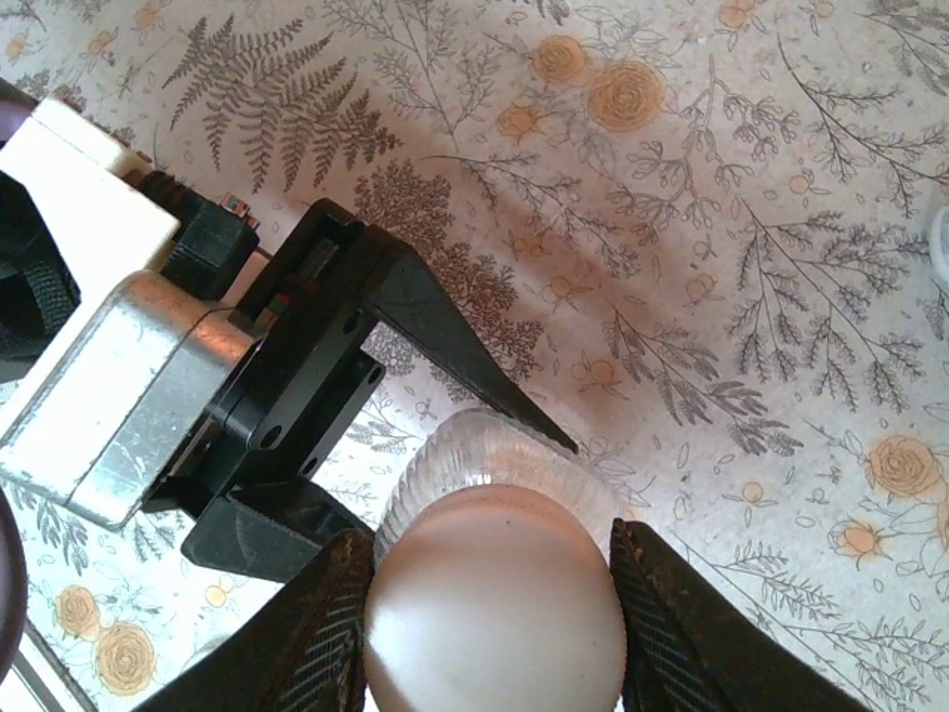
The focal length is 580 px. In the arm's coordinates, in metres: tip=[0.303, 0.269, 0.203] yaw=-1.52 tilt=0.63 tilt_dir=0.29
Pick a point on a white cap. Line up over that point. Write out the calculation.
White cap: pixel (488, 608)
Going straight down, the gripper lands at: (488, 554)
Offset right in the picture ≈ 0.002 m
Offset up in the picture ≈ -0.005 m
Picture right, in the arm's axes = (cos(yaw), sin(yaw)) = (cos(-1.52), sin(-1.52)) = (0.051, -0.999)
Picture up, in the arm's axes = (-sin(yaw), cos(yaw)) = (0.999, 0.051)
Move = offset right * picture right + offset up * picture up = 0.002 * (0.051, -0.999) + (-0.005) * (0.999, 0.051) = (-0.005, -0.002) m
Target = tip + move = (0.303, 0.269) + (-0.005, -0.002) = (0.298, 0.267) m
Distance to move = sqrt((-0.005)^2 + (-0.002)^2) = 0.005 m
Lined up already (within 0.02 m)? 0.005 < 0.02, so yes
